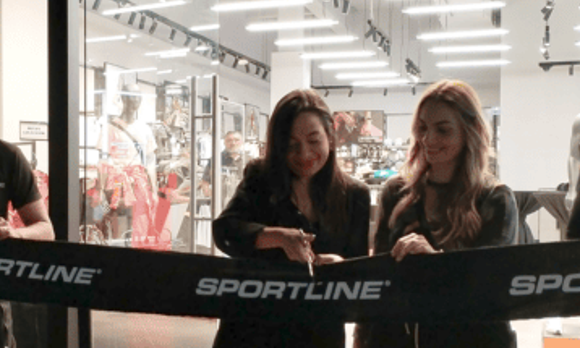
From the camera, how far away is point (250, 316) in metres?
2.23

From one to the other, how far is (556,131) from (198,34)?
1229 cm

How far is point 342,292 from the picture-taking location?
2.19 m

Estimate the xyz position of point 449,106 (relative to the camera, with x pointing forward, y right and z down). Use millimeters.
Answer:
(2252, 388, -168)

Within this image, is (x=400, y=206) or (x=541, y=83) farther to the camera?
(x=541, y=83)

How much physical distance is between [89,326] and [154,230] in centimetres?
171

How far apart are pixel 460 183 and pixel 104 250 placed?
0.95 m

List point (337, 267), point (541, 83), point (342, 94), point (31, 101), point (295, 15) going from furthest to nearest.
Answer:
point (342, 94) > point (295, 15) > point (541, 83) > point (31, 101) > point (337, 267)

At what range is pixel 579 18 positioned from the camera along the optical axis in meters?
16.5

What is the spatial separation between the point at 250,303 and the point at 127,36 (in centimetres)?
258

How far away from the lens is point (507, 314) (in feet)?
6.99

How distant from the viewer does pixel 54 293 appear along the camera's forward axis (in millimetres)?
2322

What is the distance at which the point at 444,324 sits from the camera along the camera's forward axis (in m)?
2.21

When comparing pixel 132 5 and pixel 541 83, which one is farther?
pixel 541 83

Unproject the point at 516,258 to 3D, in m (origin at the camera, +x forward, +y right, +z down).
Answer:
(2.15, 0.52, 0.20)

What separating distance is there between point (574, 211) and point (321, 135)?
2.15ft

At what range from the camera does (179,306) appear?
7.45 ft

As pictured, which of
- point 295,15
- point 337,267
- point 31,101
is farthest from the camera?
point 295,15

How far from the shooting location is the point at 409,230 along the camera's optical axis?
7.60 feet

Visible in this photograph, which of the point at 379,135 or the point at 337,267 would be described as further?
the point at 379,135

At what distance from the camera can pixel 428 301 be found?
7.07ft

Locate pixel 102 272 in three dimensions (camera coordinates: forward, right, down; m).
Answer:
(2.30, -0.51, 0.27)

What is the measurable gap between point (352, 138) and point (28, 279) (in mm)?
14609
